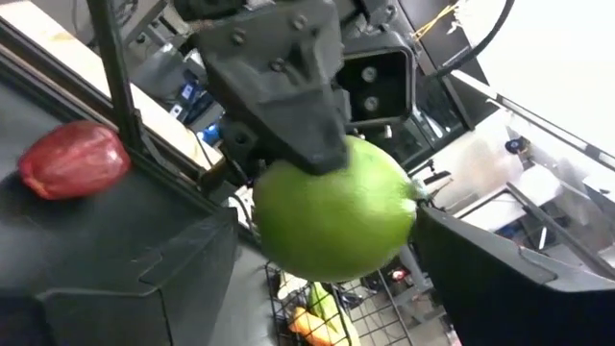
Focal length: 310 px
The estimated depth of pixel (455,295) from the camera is 8 cm.
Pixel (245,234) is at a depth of 51 cm.
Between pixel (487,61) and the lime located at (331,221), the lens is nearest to the lime located at (331,221).
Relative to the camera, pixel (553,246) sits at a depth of 382 cm.
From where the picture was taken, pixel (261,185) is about 12 cm away.
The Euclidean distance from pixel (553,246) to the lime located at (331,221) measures 489 cm.
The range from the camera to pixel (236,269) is 44 cm.
